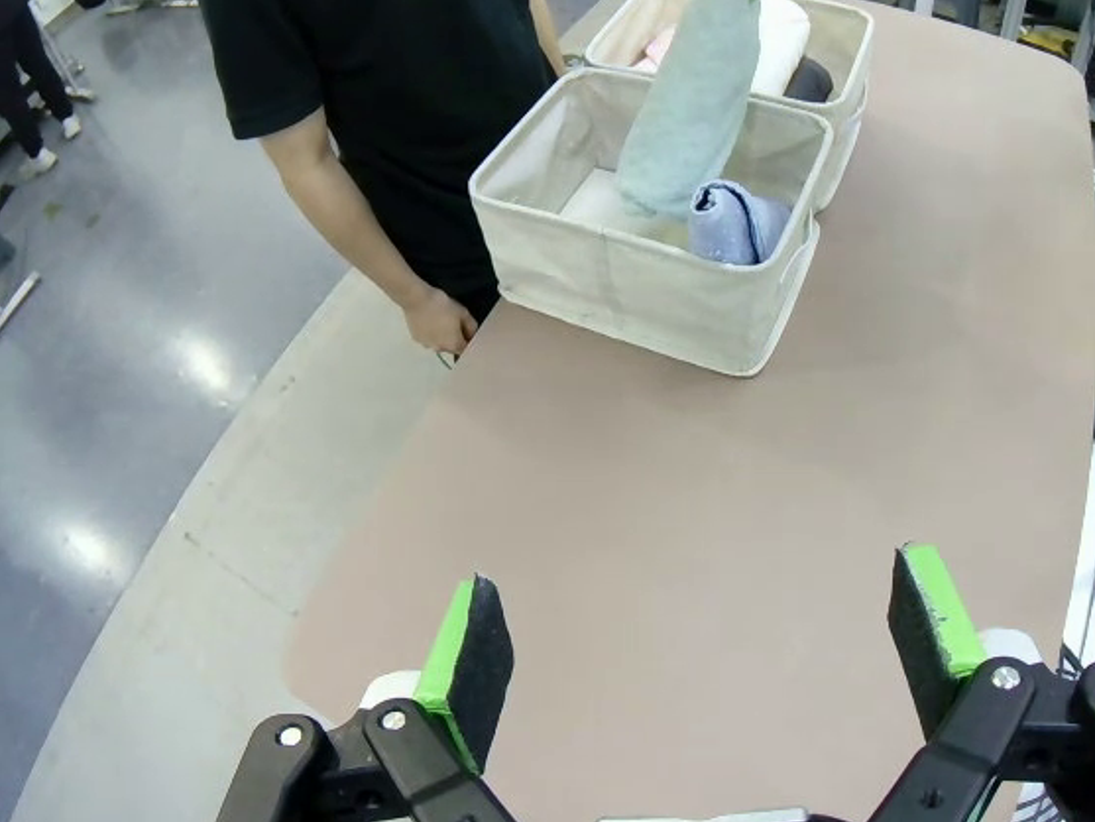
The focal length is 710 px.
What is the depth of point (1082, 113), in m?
0.824
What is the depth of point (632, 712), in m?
0.486
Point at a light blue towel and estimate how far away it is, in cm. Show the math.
Location: (736, 227)
Edges: (720, 260), (748, 191)
Apparent size = sqrt((748 - 720)^2 + (260 - 191)^2) = 74 px
True size ≈ 5.8 cm
Depth = focal length * true size / apparent size = 710 * 5.8 / 74 = 55.6 cm
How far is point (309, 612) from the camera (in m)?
0.542
